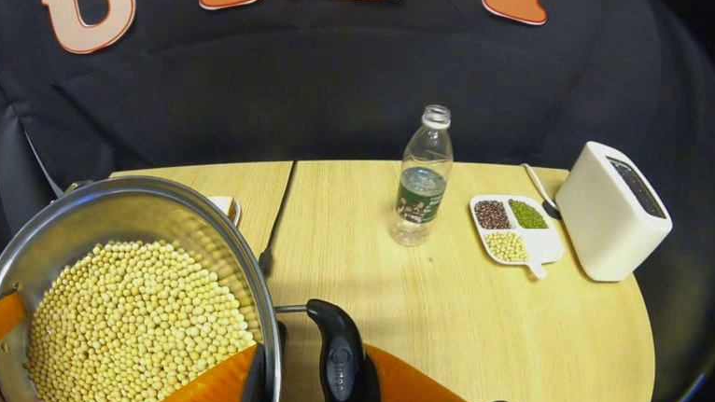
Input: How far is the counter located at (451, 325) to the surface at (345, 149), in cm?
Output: 46.8 cm
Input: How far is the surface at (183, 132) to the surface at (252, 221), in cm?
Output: 30.9 cm
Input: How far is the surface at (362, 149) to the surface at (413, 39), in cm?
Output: 29.5 cm
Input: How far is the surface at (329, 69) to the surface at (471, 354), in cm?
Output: 56.5 cm
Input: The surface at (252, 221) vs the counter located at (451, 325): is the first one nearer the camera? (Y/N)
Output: N.
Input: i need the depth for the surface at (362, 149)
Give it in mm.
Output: Around 673 mm.
